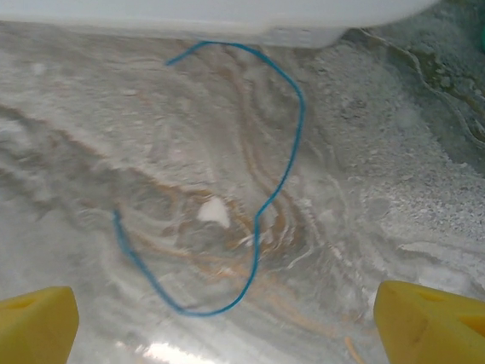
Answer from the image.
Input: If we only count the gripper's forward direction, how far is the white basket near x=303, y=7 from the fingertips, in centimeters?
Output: 4.8cm.
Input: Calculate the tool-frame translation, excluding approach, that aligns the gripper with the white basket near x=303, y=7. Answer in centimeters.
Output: Right by 2.5cm and up by 7.5cm.
